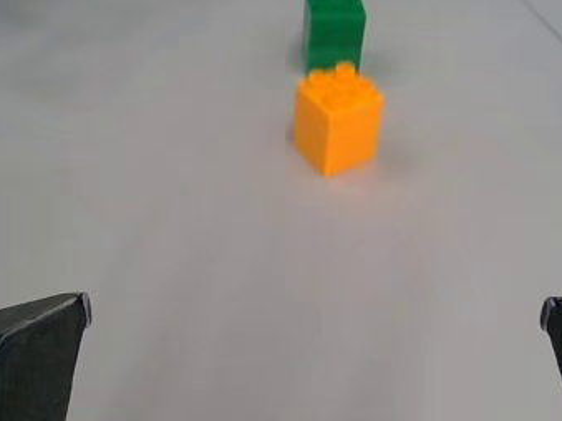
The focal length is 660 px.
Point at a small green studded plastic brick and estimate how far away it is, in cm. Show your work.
Pixel: (335, 17)
Opposite edges: (304, 27), (363, 27)
Size in pixels = 363 − 304 = 59 px
Real size ≈ 3.2 cm
Distance = focal length × real size / size in pixels = 660 × 3.2 / 59 = 35.8 cm
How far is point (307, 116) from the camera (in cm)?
30.5
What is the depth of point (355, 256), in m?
0.285
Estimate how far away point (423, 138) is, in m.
0.340
